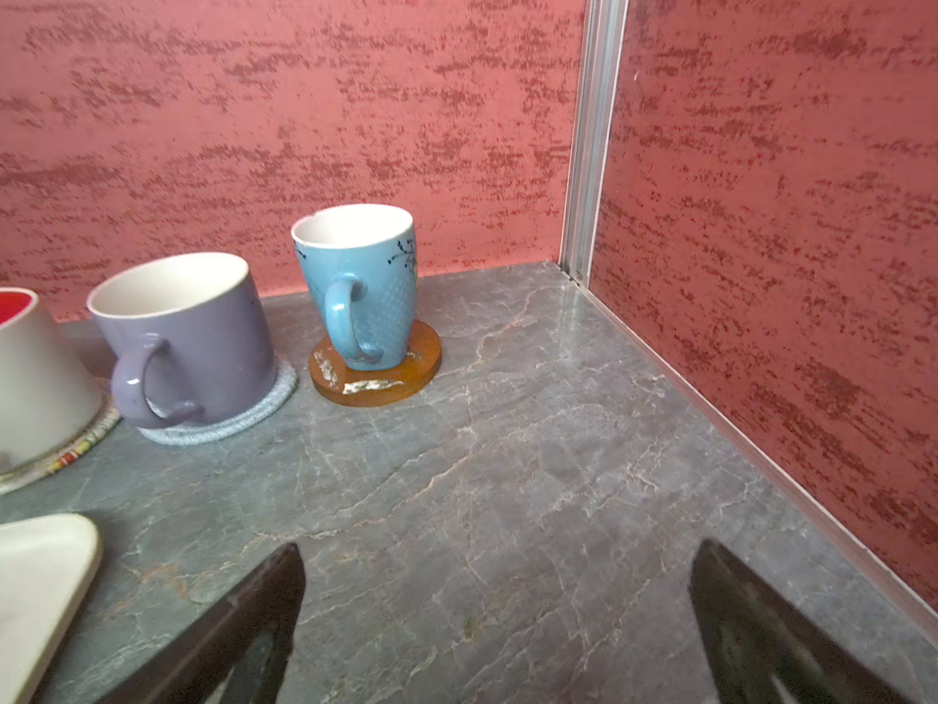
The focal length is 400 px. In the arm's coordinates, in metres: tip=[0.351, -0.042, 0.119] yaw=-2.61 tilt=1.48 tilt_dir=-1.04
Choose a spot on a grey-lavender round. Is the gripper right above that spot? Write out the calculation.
Grey-lavender round: pixel (227, 420)
Where the gripper would land: below the picture
Error right in the picture ≈ -0.184 m
Error up in the picture ≈ 0.158 m
Picture right, in the arm's axes = (cos(yaw), sin(yaw)) = (cos(-2.61), sin(-2.61)) = (-0.862, -0.507)
Picture up, in the arm's axes = (-sin(yaw), cos(yaw)) = (0.507, -0.862)
Move = error right * picture right + error up * picture up = -0.184 * (-0.862, -0.507) + 0.158 * (0.507, -0.862) = (0.239, -0.043) m
Goal = tip + move = (0.351, -0.042) + (0.239, -0.043) = (0.590, -0.085) m
Distance to move = sqrt(0.239^2 + (-0.043)^2) = 0.243 m
Lined up (within 0.02 m)? 0.243 >= 0.02, so no
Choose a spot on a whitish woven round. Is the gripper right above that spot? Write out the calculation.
Whitish woven round: pixel (57, 464)
Where the gripper would land: below the picture
Error right in the picture ≈ -0.274 m
Error up in the picture ≈ 0.123 m
Picture right, in the arm's axes = (cos(yaw), sin(yaw)) = (cos(-2.61), sin(-2.61)) = (-0.862, -0.507)
Picture up, in the arm's axes = (-sin(yaw), cos(yaw)) = (0.507, -0.862)
Move = error right * picture right + error up * picture up = -0.274 * (-0.862, -0.507) + 0.123 * (0.507, -0.862) = (0.299, 0.033) m
Goal = tip + move = (0.351, -0.042) + (0.299, 0.033) = (0.650, -0.009) m
Distance to move = sqrt(0.299^2 + 0.033^2) = 0.301 m
Lined up (within 0.02 m)? 0.301 >= 0.02, so no
